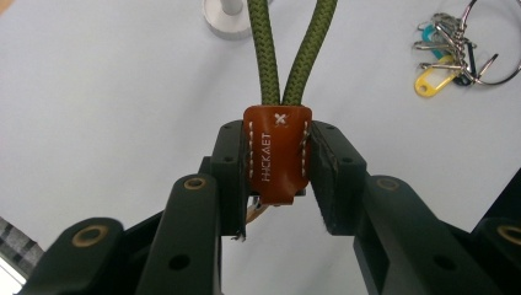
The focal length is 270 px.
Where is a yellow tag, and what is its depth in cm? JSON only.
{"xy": [433, 80], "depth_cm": 25.7}
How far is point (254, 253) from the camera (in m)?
0.258
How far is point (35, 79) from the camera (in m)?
0.270
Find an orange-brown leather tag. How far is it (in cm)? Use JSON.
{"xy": [277, 124], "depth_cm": 10.1}
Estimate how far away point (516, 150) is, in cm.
25.6
